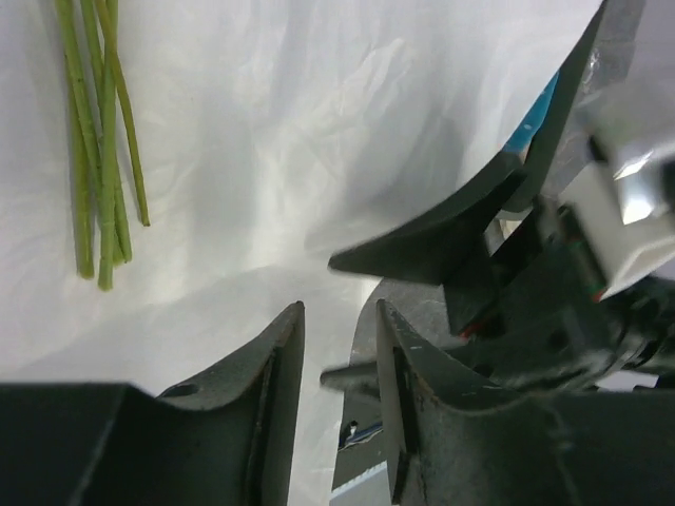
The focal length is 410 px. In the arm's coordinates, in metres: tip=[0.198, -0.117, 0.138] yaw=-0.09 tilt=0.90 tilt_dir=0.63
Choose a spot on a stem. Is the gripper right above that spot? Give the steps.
Stem: pixel (107, 25)
Where the gripper would land: (186, 233)
Offset right in the picture ~ -0.029 m
Offset up in the picture ~ 0.102 m
Picture right, in the arm's axes = (cos(yaw), sin(yaw)) = (cos(-0.09), sin(-0.09)) = (0.996, -0.090)
Picture up, in the arm's axes = (-sin(yaw), cos(yaw)) = (0.090, 0.996)
Move = offset right * picture right + offset up * picture up = -0.029 * (0.996, -0.090) + 0.102 * (0.090, 0.996) = (-0.020, 0.104) m
Target = tip + move = (0.198, -0.117) + (-0.020, 0.104) = (0.178, -0.013) m
Distance to move = sqrt((-0.020)**2 + 0.104**2) = 0.106 m
Lined up (within 0.02 m)? 0.106 >= 0.02, so no
